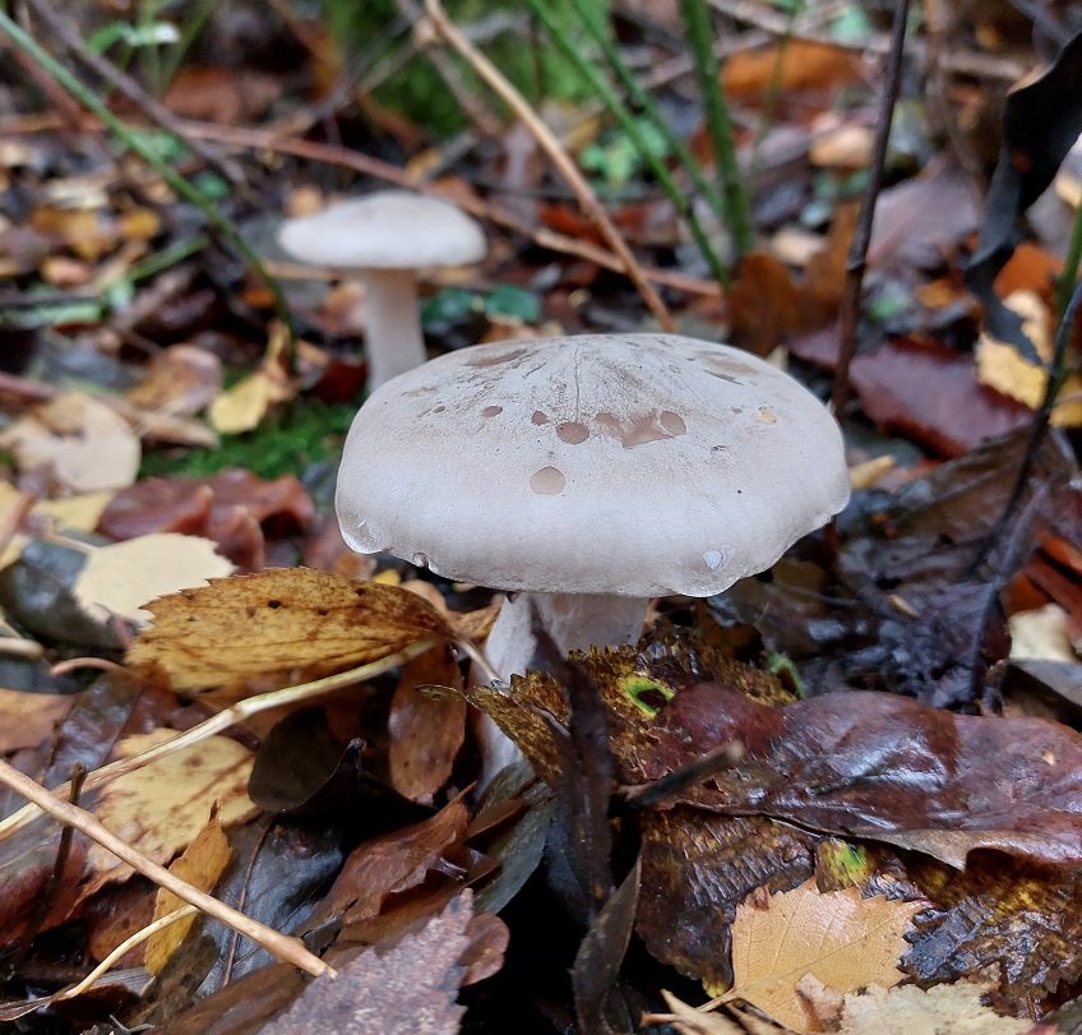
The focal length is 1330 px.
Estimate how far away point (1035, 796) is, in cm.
19.2
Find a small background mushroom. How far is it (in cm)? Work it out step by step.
Pixel: (388, 262)
Endpoints: (368, 195), (414, 366)
Size in the image = √((414 − 368)² + (366 − 195)²) = 177 px
Actual size ≈ 4.5 cm
Depth = focal length × actual size ÷ size in the image = 1330 × 4.5 ÷ 177 = 33.8 cm
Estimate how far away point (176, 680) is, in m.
0.229
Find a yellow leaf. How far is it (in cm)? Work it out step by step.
Pixel: (281, 627)
Endpoints: (135, 642), (439, 614)
Size in the image = √((439 − 135)² + (642 − 614)²) = 305 px
Actual size ≈ 5.0 cm
Depth = focal length × actual size ÷ size in the image = 1330 × 5.0 ÷ 305 = 21.8 cm
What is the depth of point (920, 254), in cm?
37.9
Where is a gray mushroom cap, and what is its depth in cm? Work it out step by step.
Pixel: (593, 465)
Endpoints: (341, 469), (842, 461)
Size in the image = √((842 − 341)² + (469 − 461)²) = 501 px
Actual size ≈ 7.4 cm
Depth = focal length × actual size ÷ size in the image = 1330 × 7.4 ÷ 501 = 19.6 cm
